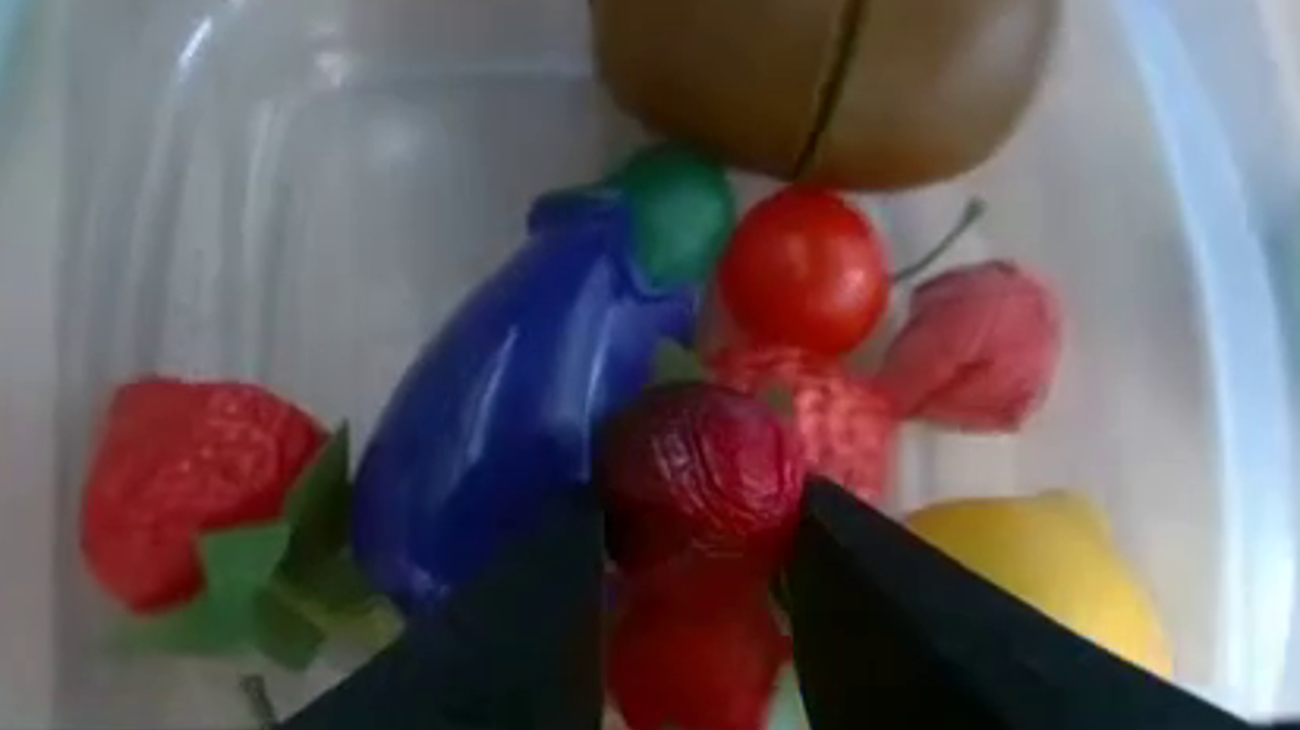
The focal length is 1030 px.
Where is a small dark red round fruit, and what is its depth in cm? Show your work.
Position in the image: (804, 284)
Endpoints: (724, 254), (889, 283)
Size in pixels = √((889 - 724)² + (283 - 254)²) = 168 px
Physical size ≈ 2.3 cm
Depth = focal length × physical size / size in pixels = 1030 × 2.3 / 168 = 14.1 cm
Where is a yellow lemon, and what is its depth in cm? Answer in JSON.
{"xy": [1027, 539], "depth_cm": 12.4}
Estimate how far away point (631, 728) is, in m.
0.105
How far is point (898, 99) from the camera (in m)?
0.133
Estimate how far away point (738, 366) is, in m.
0.130
